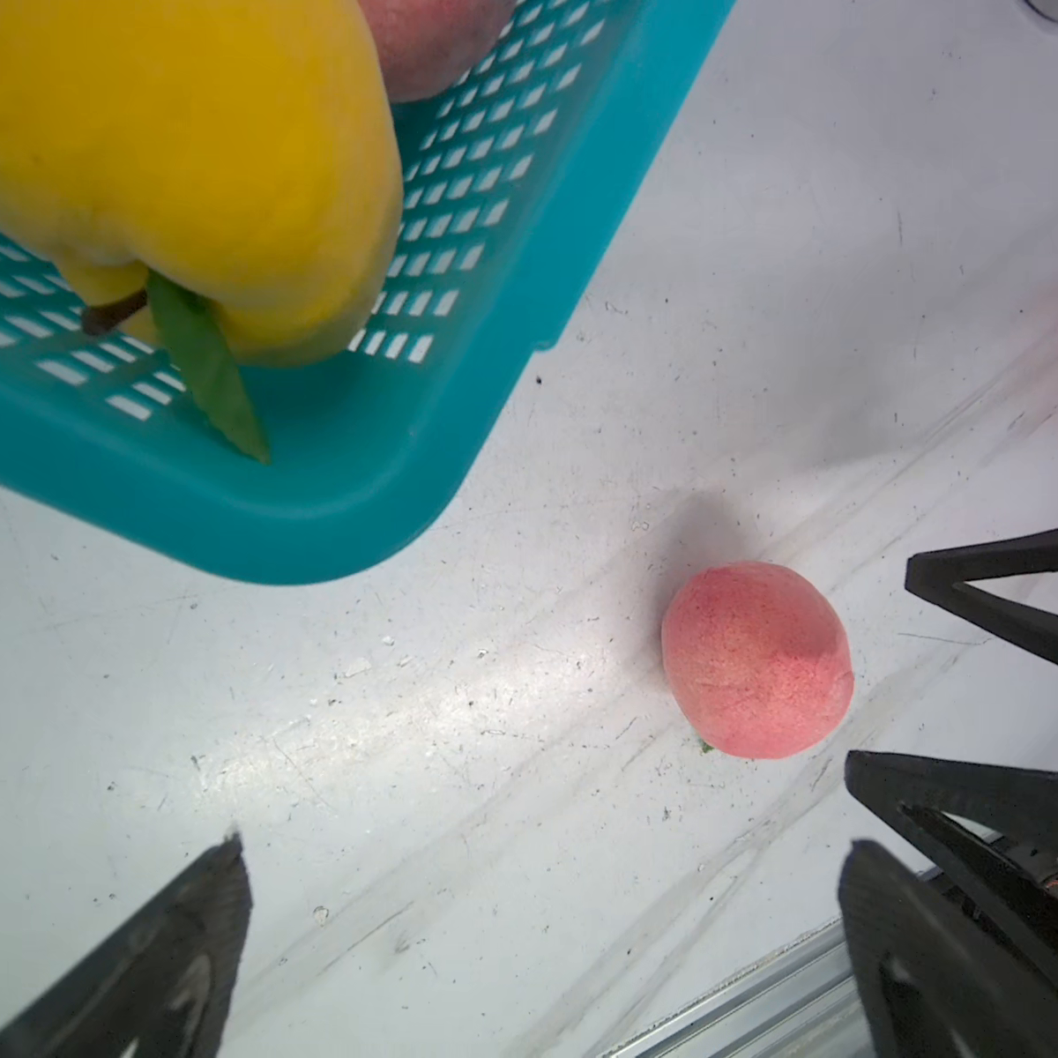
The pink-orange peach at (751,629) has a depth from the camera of 22.2 cm.
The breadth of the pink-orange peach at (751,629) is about 6.9 cm.
